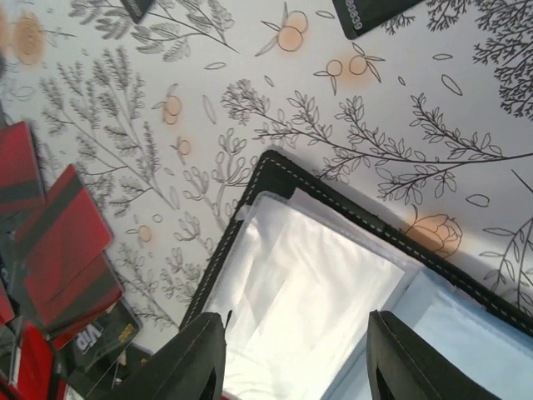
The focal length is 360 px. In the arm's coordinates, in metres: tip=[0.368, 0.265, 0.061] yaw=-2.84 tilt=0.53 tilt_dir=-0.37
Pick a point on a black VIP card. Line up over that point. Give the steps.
Black VIP card: pixel (358, 18)
Spot straight below the gripper: (350, 280)
Error right in the picture ~ 0.001 m
Error up in the picture ~ 0.094 m
Picture right, in the arm's axes = (cos(yaw), sin(yaw)) = (cos(-2.84), sin(-2.84)) = (-0.955, -0.297)
Picture up, in the arm's axes = (-sin(yaw), cos(yaw)) = (0.297, -0.955)
Move = error right * picture right + error up * picture up = 0.001 * (-0.955, -0.297) + 0.094 * (0.297, -0.955) = (0.027, -0.090) m
New position = tip + move = (0.368, 0.265) + (0.027, -0.090) = (0.395, 0.175) m
Length of the move = sqrt(0.027**2 + (-0.090)**2) = 0.094 m
Lined up before the move (within 0.02 m)? 0.094 >= 0.02, so no
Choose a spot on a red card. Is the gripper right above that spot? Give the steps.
Red card: pixel (1, 167)
Spot straight below the gripper: (350, 280)
Error right in the picture ~ -0.244 m
Error up in the picture ~ 0.044 m
Picture right, in the arm's axes = (cos(yaw), sin(yaw)) = (cos(-2.84), sin(-2.84)) = (-0.955, -0.297)
Picture up, in the arm's axes = (-sin(yaw), cos(yaw)) = (0.297, -0.955)
Move = error right * picture right + error up * picture up = -0.244 * (-0.955, -0.297) + 0.044 * (0.297, -0.955) = (0.246, 0.030) m
New position = tip + move = (0.368, 0.265) + (0.246, 0.030) = (0.614, 0.295) m
Length of the move = sqrt(0.246**2 + 0.030**2) = 0.248 m
Lined up (within 0.02 m)? 0.248 >= 0.02, so no
